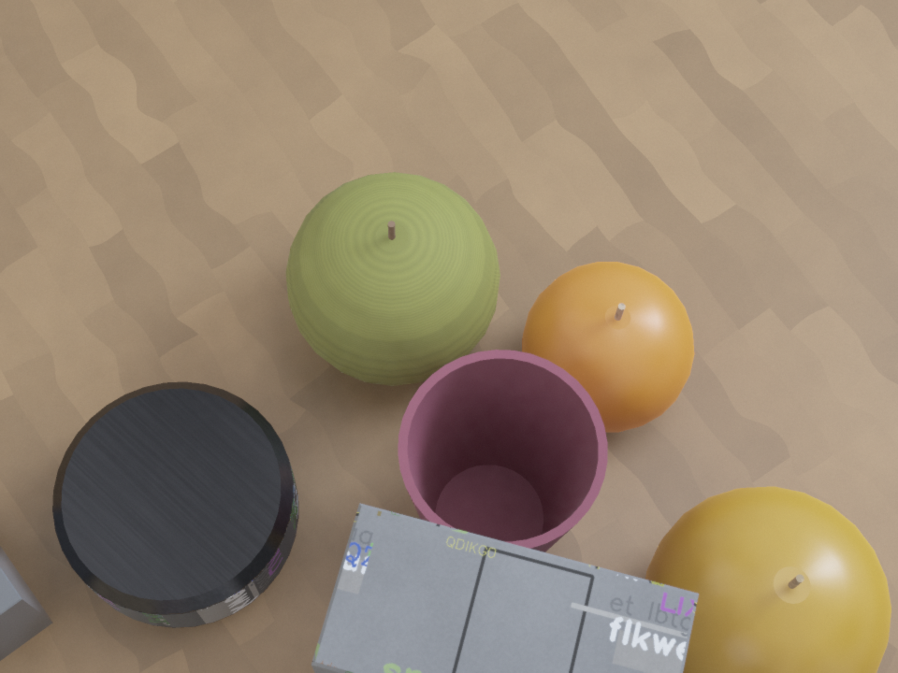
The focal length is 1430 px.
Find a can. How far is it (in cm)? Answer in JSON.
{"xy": [177, 504], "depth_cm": 50.1}
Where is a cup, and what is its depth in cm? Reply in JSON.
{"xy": [503, 449], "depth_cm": 52.7}
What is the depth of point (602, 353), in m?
0.502
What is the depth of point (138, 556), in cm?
49.4
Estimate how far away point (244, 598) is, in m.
0.509
